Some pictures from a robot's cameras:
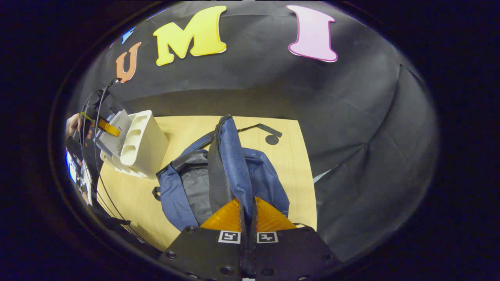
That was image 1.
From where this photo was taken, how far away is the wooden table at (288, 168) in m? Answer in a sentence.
That's 0.476 m.
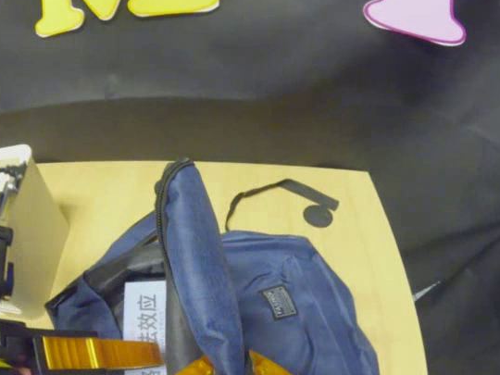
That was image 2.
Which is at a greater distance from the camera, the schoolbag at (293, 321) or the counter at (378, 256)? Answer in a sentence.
The counter is farther.
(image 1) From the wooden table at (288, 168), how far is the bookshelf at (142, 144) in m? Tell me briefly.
0.559 m or so.
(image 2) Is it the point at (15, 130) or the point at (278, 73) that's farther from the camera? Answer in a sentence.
The point at (15, 130) is further.
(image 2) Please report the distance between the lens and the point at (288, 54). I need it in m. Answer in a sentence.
The point at (288, 54) sits about 0.455 m away.
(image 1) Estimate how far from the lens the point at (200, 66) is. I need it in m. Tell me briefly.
Roughly 0.372 m from the viewpoint.
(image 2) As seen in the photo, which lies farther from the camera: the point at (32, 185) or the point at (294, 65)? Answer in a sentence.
The point at (294, 65), it's more distant.
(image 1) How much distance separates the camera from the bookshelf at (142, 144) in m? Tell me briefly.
Roughly 0.346 m from the viewpoint.
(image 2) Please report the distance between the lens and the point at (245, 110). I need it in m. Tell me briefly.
Estimated at 0.545 m.
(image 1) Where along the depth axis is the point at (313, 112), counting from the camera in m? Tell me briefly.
Depth: 0.520 m.
